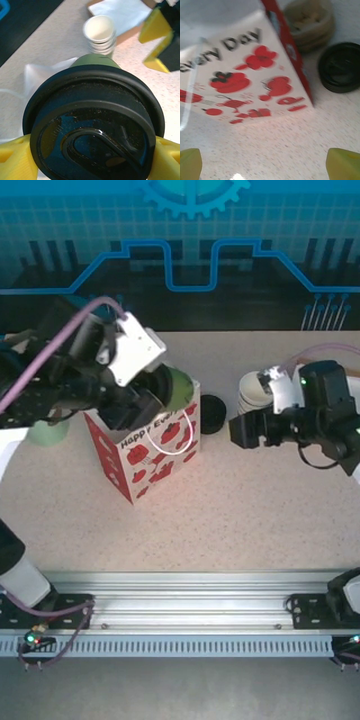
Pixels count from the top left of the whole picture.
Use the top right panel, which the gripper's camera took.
For the next grasp on the loose black lid at pixel column 343, row 67, shift left or shift right?
right
How far must the end effector move forward until its tips are level with the loose black lid at pixel column 343, row 67? [cm]
24.4
